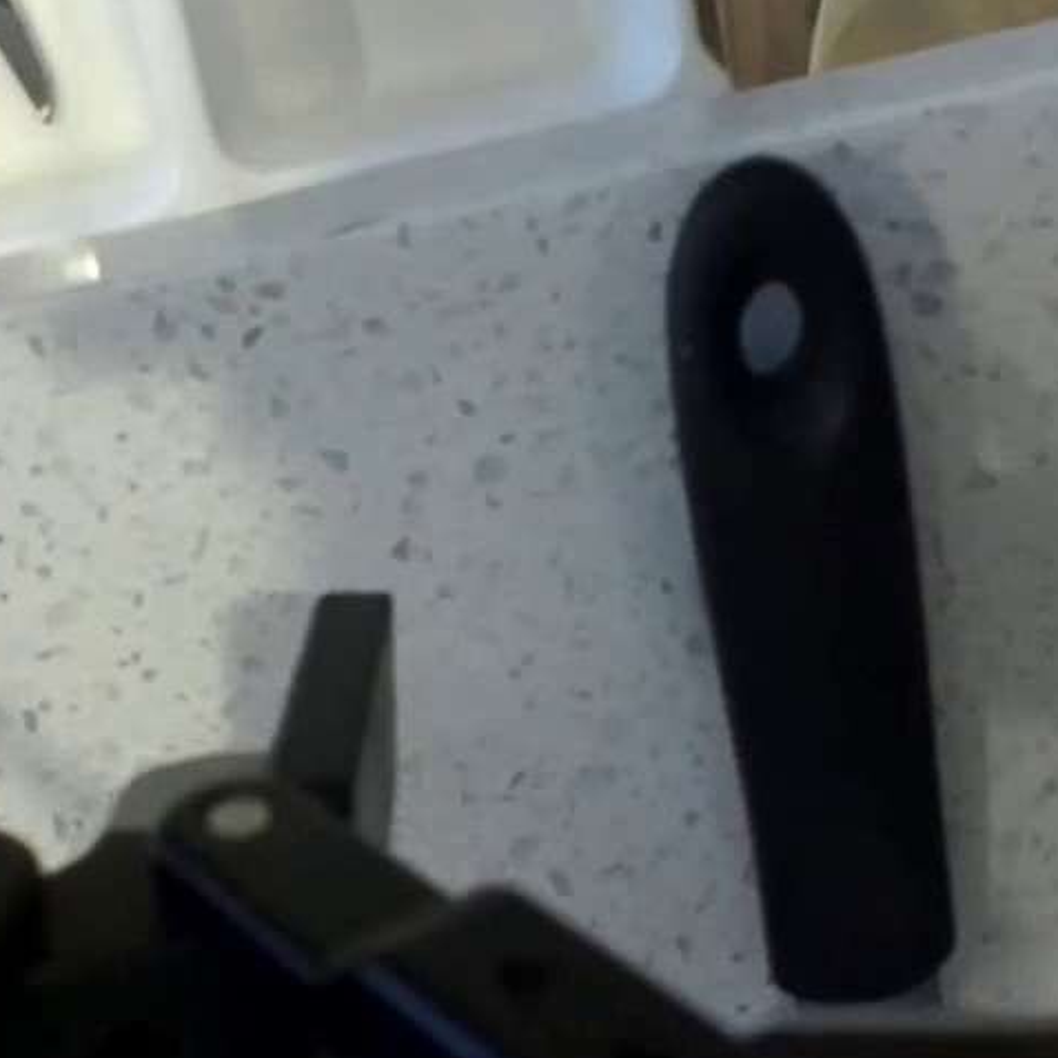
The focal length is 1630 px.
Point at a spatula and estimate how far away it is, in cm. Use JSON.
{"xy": [821, 626], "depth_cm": 20.0}
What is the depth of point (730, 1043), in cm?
8.6
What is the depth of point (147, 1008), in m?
0.114
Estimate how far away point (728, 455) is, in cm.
19.4
